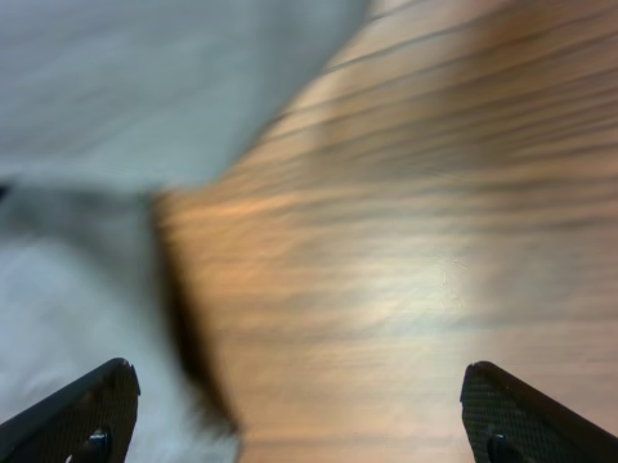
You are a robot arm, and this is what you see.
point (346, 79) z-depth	15.1 cm.
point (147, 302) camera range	25.1 cm.
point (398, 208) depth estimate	17.2 cm.
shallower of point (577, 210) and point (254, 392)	Point (577, 210).
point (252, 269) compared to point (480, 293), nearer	Point (480, 293).
